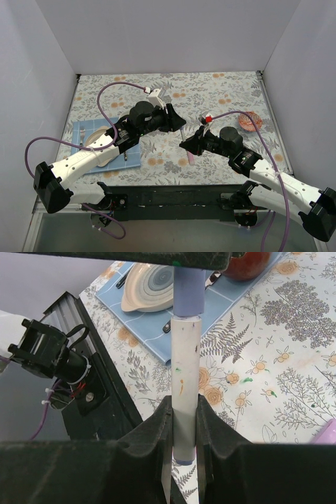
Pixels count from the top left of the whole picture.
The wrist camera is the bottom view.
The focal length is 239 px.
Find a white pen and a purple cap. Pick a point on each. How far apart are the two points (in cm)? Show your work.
White pen: pixel (186, 362), depth ≈ 10.5 cm
Purple cap: pixel (188, 292), depth ≈ 9.0 cm
Offset across the image ≈ 2.6 cm
Depth offset = 10.5 - 9.0 = 1.5 cm
Distance = √(offset across the image² + depth offset²) = √(2.6² + 1.5²) = 3.0 cm
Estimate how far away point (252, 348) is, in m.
0.362
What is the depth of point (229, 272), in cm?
38.6
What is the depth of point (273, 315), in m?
0.370
